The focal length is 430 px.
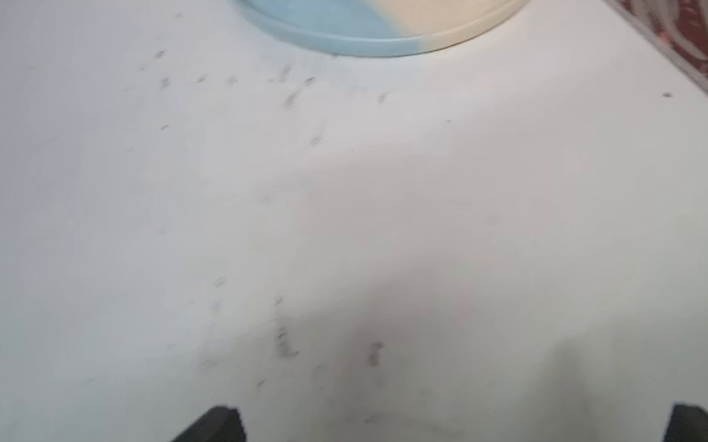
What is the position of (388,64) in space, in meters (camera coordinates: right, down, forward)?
(0.021, -0.083, 0.240)

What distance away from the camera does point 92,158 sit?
228 mm

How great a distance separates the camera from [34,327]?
0.184 m

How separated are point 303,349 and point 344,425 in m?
0.028

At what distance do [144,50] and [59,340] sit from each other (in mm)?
160

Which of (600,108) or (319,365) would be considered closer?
(319,365)

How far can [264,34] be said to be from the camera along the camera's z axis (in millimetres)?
269

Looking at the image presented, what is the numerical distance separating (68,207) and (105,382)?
8.1 cm

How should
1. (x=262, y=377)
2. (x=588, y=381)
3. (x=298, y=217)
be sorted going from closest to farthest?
(x=588, y=381) → (x=262, y=377) → (x=298, y=217)

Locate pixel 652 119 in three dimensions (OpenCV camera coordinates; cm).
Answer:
(15.3, -4.8, 19.0)

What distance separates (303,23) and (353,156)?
9.6cm

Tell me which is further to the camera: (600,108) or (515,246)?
(600,108)

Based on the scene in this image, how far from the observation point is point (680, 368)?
13.1 cm

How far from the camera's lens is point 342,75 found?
24.0 centimetres

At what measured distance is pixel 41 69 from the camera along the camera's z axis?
273mm

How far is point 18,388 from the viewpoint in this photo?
0.172 meters

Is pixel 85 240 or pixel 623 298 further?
pixel 85 240

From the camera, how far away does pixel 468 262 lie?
16.6 centimetres

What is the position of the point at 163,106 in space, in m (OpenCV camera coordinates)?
(-0.092, -0.055, 0.242)

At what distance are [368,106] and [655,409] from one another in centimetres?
17.4

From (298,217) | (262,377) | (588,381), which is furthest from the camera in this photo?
(298,217)

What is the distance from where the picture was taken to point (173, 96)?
0.247m

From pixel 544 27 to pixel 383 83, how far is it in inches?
4.31
